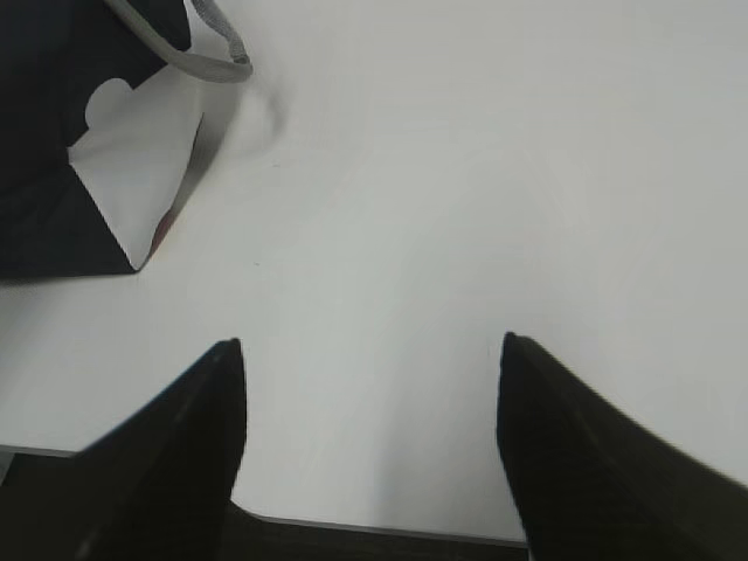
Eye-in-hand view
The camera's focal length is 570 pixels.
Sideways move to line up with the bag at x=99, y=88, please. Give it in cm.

Left 16.4 cm

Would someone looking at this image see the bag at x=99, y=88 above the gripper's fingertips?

Yes

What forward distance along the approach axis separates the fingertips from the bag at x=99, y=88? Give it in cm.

27.9 cm

